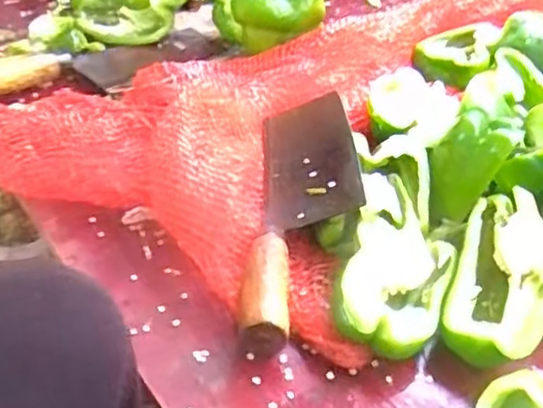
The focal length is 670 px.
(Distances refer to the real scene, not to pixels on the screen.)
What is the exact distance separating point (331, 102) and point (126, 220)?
214 millimetres

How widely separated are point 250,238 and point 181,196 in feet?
0.191

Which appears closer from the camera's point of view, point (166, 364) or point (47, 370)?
point (47, 370)

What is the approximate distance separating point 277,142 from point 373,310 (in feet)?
0.682

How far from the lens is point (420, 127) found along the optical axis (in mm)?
569

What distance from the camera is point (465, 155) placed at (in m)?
0.498

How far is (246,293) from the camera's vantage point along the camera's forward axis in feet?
1.399

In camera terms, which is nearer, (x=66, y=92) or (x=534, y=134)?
(x=534, y=134)

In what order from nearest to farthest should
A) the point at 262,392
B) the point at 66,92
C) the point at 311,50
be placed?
the point at 262,392 < the point at 66,92 < the point at 311,50

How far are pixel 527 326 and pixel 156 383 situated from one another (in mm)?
232

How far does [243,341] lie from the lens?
41.6 centimetres

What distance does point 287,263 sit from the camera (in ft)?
1.512

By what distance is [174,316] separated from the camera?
0.447 m

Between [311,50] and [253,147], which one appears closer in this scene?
[253,147]

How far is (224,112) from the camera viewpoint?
573 mm

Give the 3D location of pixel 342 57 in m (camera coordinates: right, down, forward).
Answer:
(0.070, -0.145, 0.662)

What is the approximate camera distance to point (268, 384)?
41.0 centimetres

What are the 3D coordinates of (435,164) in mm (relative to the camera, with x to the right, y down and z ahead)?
(128, -31, 519)

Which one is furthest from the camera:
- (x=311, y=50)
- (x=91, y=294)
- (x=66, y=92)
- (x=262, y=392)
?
(x=311, y=50)

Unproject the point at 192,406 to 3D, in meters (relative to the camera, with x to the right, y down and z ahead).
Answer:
(-0.047, 0.119, 0.395)

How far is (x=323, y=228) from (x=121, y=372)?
198 millimetres

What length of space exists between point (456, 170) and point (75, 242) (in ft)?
0.944

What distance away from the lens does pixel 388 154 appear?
1.776 ft
